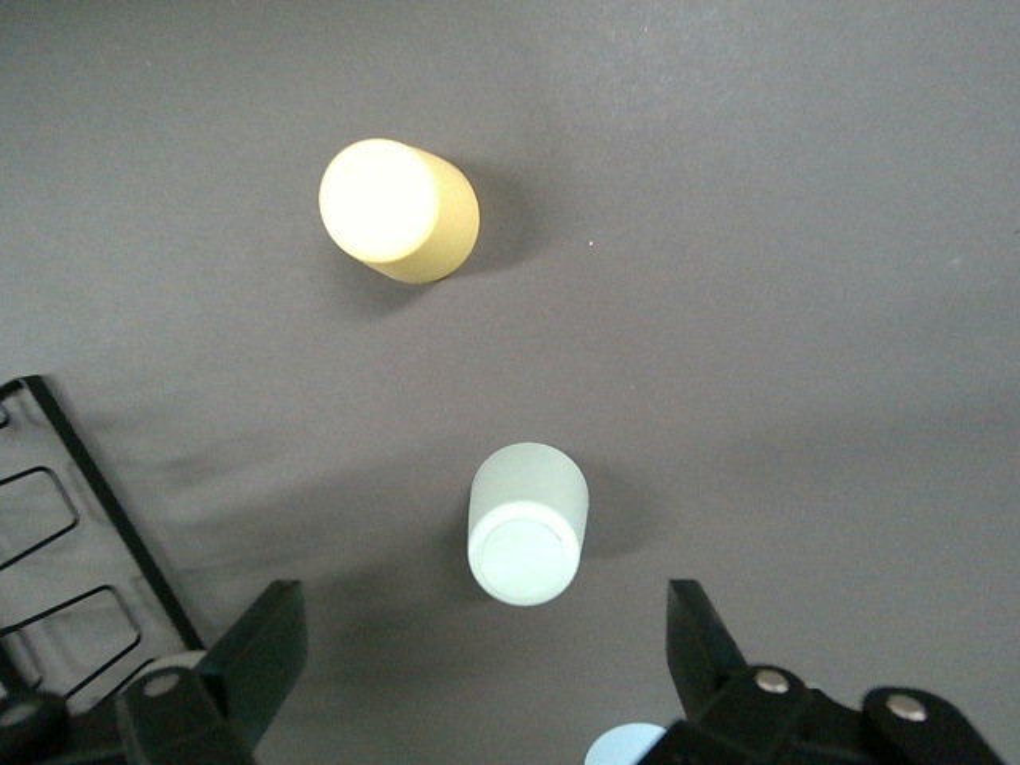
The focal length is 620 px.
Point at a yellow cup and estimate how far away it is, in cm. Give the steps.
Location: (399, 206)
Edge pixels: (370, 266), (426, 154)
Size in the image = √((426 − 370)² + (266 − 154)²) = 125 px
Physical size ≈ 6.0 cm
Distance = focal length × physical size / size in the image = 620 × 6.0 / 125 = 29.8 cm
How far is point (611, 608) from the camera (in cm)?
40.3
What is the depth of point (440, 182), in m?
0.30
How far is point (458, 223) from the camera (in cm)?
32.6
